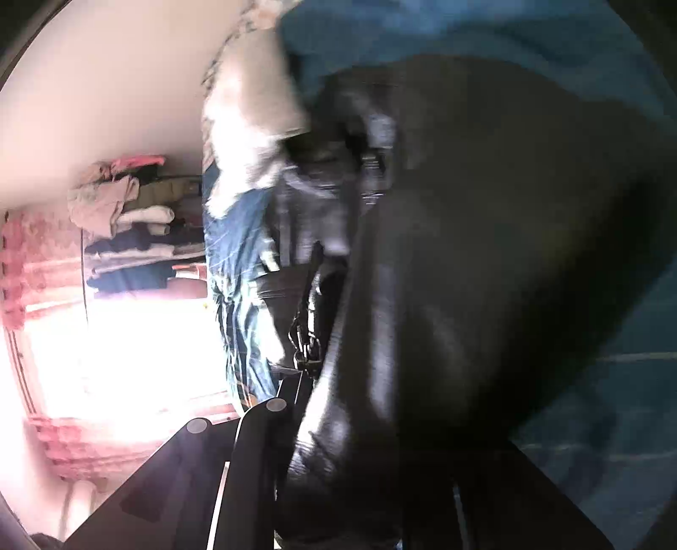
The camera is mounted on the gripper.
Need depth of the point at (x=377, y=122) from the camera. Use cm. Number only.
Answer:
10.8
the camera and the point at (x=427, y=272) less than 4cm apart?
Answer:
No
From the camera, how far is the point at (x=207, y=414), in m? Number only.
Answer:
1.751
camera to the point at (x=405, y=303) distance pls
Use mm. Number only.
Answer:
76
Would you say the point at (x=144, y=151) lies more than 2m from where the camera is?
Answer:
No
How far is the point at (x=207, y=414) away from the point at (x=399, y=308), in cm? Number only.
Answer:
223.1
